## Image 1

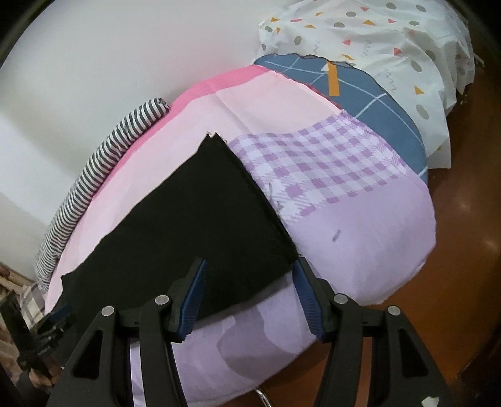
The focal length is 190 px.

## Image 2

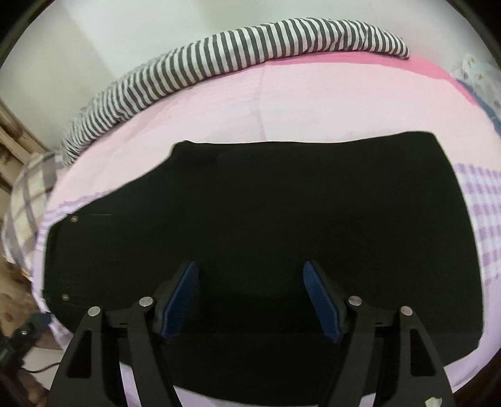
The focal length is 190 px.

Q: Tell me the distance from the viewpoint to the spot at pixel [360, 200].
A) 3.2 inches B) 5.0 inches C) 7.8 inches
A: B) 5.0 inches
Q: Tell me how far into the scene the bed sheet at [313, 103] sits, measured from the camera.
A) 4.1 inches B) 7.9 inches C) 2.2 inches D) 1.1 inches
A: B) 7.9 inches
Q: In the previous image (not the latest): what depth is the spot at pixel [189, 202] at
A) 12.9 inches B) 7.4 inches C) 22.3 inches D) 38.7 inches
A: B) 7.4 inches
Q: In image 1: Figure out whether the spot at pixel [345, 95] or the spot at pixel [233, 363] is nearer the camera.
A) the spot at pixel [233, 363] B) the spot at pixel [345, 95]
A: A) the spot at pixel [233, 363]
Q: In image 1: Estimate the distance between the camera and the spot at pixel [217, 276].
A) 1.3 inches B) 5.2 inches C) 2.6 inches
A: B) 5.2 inches
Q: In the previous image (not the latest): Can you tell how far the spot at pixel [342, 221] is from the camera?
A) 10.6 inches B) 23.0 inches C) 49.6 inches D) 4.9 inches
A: D) 4.9 inches
